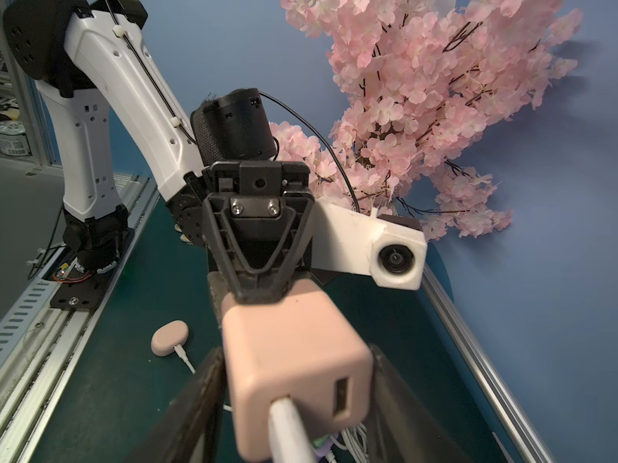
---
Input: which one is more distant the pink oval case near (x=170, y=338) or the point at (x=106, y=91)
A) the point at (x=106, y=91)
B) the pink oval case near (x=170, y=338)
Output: B)
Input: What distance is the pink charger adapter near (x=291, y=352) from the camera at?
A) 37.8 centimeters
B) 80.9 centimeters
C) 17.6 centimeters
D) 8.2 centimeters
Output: D)
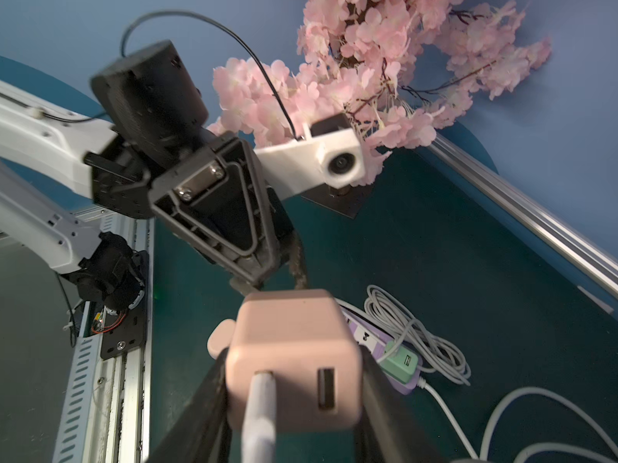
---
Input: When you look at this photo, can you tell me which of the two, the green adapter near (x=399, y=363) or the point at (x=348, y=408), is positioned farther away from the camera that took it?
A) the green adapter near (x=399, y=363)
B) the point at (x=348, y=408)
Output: A)
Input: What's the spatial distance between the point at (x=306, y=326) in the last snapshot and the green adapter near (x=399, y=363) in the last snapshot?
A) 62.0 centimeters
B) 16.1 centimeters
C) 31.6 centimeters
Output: C)
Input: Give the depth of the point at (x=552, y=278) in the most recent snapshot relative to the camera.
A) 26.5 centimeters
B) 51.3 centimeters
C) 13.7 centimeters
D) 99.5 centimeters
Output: B)
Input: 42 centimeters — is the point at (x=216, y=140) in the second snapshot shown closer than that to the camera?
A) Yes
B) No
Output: A)
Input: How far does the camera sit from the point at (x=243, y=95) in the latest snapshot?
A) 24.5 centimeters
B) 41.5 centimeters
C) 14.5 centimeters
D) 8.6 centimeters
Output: A)
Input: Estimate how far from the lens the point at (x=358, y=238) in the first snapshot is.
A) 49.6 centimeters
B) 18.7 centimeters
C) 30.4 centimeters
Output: B)
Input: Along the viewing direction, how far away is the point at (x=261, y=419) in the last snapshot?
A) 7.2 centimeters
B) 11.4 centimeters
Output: A)
